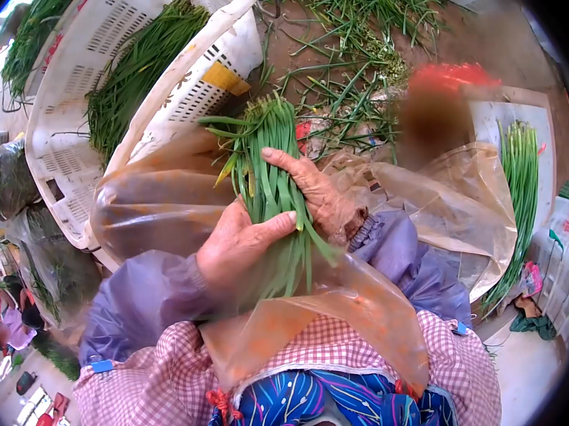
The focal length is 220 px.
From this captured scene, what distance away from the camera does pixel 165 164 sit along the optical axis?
0.334 m

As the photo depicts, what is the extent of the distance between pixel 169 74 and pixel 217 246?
0.253m

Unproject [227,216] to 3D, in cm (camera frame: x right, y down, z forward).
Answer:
(-5.8, 0.3, 22.0)

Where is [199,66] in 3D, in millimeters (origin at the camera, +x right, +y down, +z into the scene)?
(-139, -253, 291)

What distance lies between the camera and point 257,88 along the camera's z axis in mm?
546

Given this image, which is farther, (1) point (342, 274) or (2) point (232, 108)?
(2) point (232, 108)

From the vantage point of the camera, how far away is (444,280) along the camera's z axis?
0.225m

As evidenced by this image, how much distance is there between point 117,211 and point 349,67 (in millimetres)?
659

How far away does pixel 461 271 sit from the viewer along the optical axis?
246 mm

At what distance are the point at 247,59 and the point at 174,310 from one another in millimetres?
525

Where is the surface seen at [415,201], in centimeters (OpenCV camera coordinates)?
(24.4, -2.1, 35.1)

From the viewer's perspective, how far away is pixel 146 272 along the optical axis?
18.0 cm

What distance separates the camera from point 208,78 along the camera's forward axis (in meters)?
0.346

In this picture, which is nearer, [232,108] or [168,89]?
[168,89]

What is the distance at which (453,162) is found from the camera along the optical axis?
1.074 ft

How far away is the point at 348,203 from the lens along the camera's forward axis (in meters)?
0.262

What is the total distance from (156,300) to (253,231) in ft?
0.381

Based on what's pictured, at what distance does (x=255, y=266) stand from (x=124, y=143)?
0.912 ft

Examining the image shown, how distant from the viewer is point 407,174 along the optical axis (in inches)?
13.98

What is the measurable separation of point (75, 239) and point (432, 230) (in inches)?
29.01
